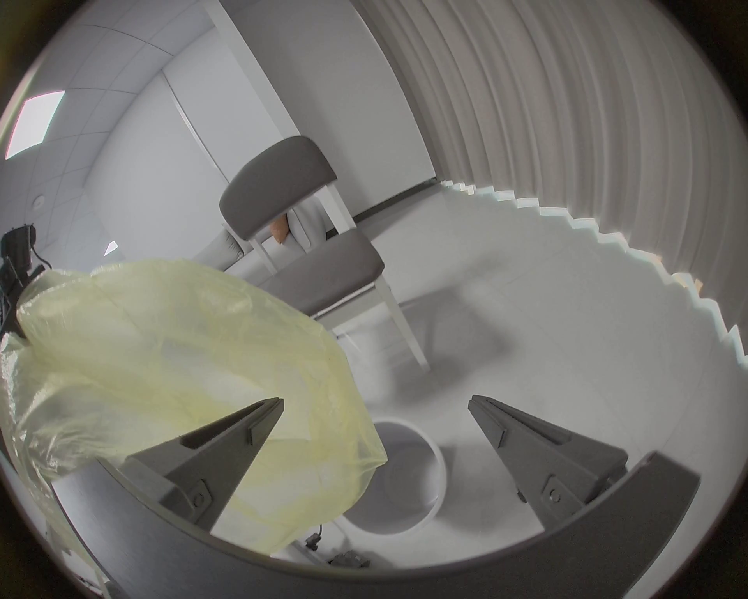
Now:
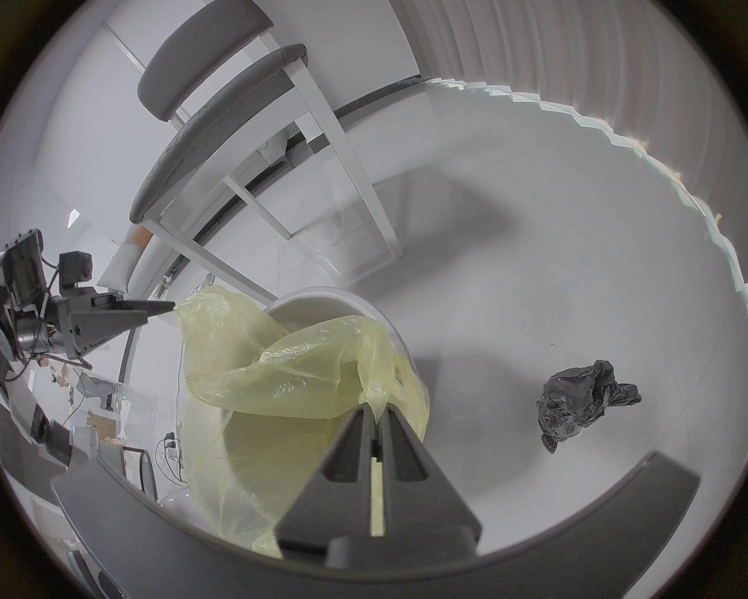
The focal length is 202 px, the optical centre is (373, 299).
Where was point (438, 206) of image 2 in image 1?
[456, 330]
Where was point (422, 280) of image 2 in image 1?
[444, 391]
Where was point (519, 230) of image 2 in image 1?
[514, 351]
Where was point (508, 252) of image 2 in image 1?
[505, 370]
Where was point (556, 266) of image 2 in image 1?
[539, 379]
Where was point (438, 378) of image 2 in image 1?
[455, 461]
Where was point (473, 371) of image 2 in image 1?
[478, 455]
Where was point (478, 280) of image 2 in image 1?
[483, 392]
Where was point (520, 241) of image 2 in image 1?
[514, 361]
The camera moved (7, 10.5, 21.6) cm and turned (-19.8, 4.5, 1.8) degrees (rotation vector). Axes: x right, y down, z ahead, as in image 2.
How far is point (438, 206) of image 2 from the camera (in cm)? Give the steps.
In image 1: (456, 330)
Lens distortion: too large to triangulate
Estimated depth ~ 50.2 cm
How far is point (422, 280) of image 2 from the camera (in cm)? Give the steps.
In image 1: (444, 391)
Lens distortion: too large to triangulate
Estimated depth ~ 42.7 cm
